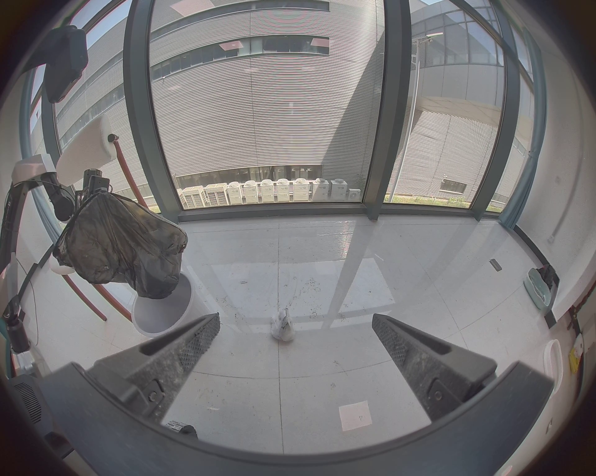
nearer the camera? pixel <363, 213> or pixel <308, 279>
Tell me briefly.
Pixel <308, 279>, by the look of it.
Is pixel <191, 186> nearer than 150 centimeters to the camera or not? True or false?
true
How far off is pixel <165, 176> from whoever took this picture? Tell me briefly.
Approximately 86.3 centimeters.
